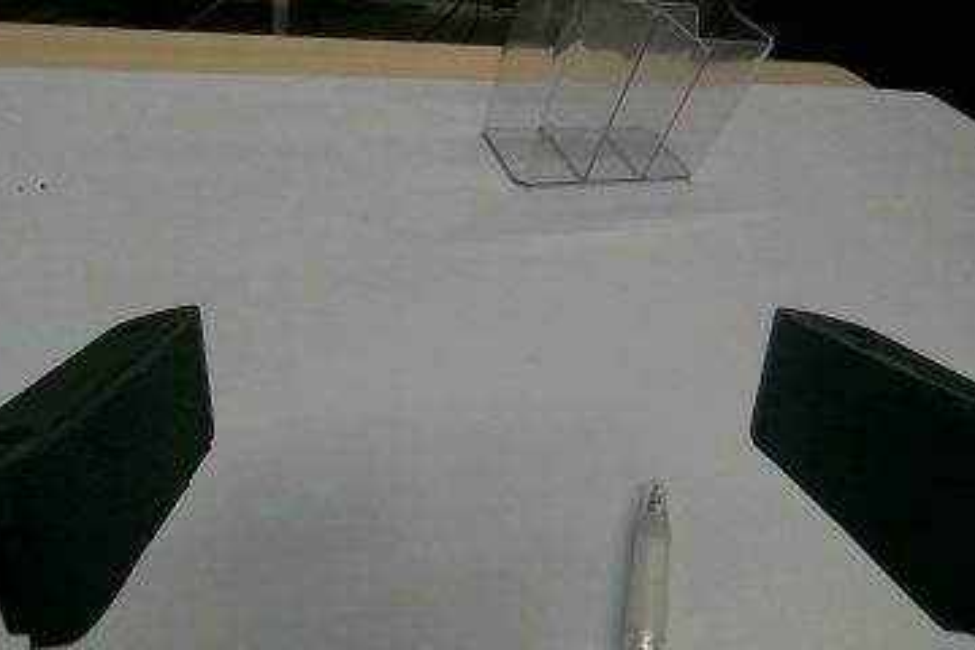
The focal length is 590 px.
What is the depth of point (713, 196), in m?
0.354
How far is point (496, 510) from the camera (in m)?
0.197
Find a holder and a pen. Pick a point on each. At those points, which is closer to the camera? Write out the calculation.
Holder: pixel (624, 74), depth ≈ 28.8 cm
Pen: pixel (645, 616), depth ≈ 18.1 cm
Comparison: 18.1 < 28.8
Closer: pen
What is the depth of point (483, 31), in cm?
205.0
